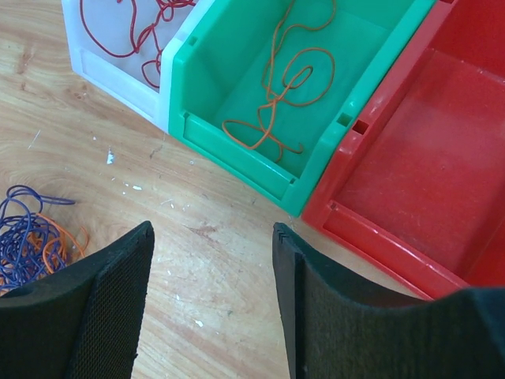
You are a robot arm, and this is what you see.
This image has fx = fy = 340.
I'm aiming for the white bin near column 117, row 79: left or right from here? Answer: Left
How much does the wrist need to advance for the fingertips to be even with the white bin near column 117, row 79? Round it. Answer: 17 centimetres
